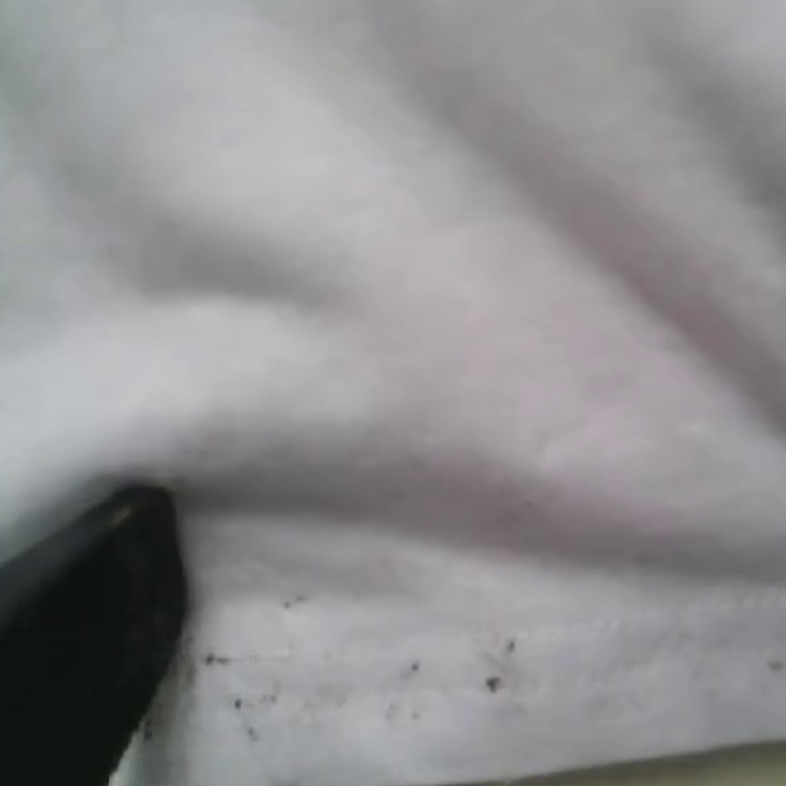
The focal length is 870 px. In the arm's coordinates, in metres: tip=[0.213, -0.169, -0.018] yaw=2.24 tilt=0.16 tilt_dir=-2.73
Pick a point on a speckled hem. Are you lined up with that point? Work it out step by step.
Speckled hem: pixel (521, 660)
Where the gripper would land: (529, 552)
Gap right in the image: about -0.001 m
Gap up in the image: about -0.013 m
Image right, in the arm's axes = (cos(yaw), sin(yaw)) = (cos(2.24), sin(2.24)) = (-0.620, 0.784)
Image up, in the arm's axes = (-sin(yaw), cos(yaw)) = (-0.784, -0.620)
Move = gap right * image right + gap up * image up = -0.001 * (-0.620, 0.784) + (-0.013) * (-0.784, -0.620) = (0.011, 0.007) m
Target = tip + move = (0.213, -0.169) + (0.011, 0.007) = (0.224, -0.162) m
Length of the move = sqrt(0.011^2 + 0.007^2) = 0.013 m
Lined up (within 0.02 m)? 0.013 < 0.02, so yes
